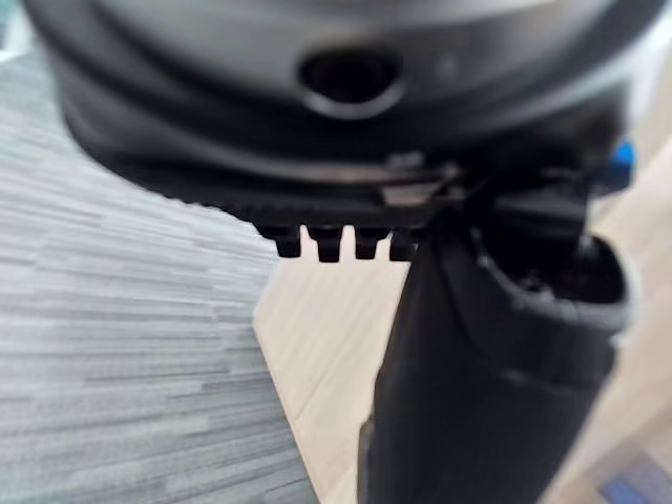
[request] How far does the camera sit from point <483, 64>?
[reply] 43 millimetres
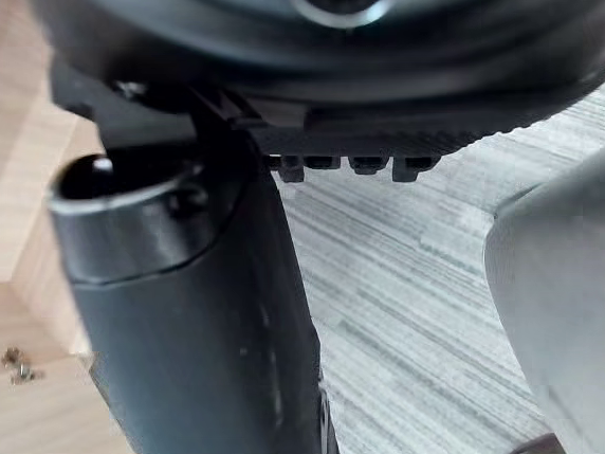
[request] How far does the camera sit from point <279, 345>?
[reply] 62 millimetres
